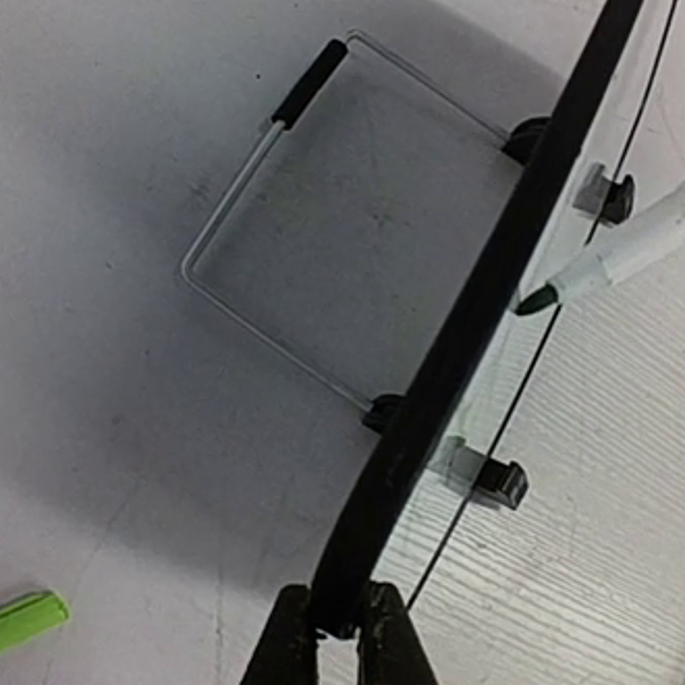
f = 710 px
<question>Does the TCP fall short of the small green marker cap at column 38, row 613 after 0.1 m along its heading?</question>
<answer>no</answer>
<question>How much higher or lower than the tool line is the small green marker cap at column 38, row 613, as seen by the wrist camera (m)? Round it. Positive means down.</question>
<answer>0.14</answer>
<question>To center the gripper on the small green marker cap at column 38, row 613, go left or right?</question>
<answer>left</answer>
